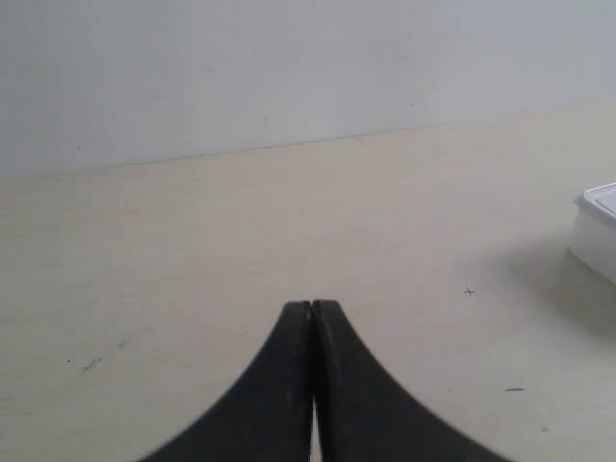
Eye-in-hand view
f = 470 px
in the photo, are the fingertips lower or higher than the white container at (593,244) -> lower
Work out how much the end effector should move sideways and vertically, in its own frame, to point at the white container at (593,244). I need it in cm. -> right 27.3 cm, down 12.0 cm
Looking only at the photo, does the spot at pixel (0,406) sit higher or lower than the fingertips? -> lower
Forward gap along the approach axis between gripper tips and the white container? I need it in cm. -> 31.6 cm
